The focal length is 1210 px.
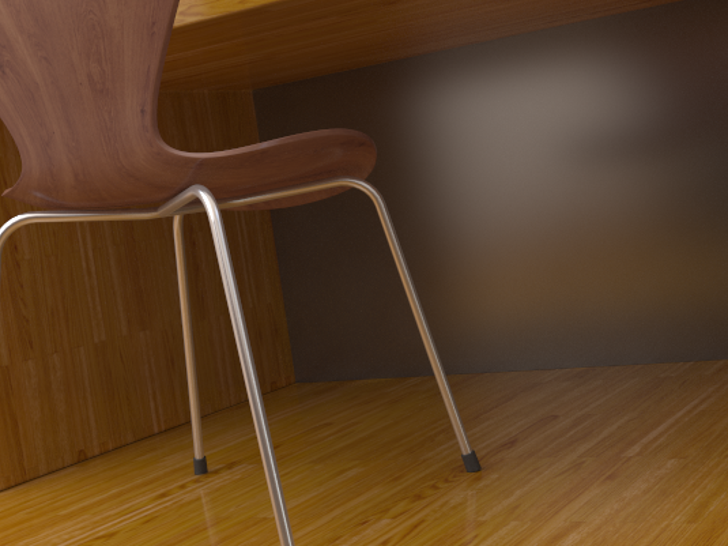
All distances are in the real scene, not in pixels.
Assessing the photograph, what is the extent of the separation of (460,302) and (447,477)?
73cm

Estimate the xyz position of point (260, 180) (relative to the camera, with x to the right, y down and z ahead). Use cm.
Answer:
(-10, -9, 123)

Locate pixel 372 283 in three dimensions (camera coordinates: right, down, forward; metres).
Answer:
(0.02, 0.02, 2.18)

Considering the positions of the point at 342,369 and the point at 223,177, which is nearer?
the point at 223,177

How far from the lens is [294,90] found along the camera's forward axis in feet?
7.25

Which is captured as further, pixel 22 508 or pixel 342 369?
pixel 342 369

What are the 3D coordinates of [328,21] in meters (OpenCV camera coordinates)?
(-0.04, -0.32, 1.52)

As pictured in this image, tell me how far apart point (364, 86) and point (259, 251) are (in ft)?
1.19

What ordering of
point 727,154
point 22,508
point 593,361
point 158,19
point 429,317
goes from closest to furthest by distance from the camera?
point 158,19
point 22,508
point 727,154
point 593,361
point 429,317

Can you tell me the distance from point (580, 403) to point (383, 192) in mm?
618

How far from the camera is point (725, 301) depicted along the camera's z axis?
184 cm

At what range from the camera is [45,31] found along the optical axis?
1.18 m

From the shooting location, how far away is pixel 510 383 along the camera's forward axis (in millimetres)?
1938

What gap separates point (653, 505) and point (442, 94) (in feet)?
3.46

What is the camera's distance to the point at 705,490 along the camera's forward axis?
1169 millimetres

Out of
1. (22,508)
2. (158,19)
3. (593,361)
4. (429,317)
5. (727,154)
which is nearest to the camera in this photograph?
(158,19)

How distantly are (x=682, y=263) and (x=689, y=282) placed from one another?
0.03 metres

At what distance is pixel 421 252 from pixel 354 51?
408 mm

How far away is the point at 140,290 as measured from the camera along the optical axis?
196cm

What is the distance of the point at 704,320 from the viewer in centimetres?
186

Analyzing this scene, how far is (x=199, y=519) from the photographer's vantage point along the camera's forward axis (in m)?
1.37

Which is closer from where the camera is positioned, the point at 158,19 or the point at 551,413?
the point at 158,19

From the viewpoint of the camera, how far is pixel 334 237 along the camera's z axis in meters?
2.21
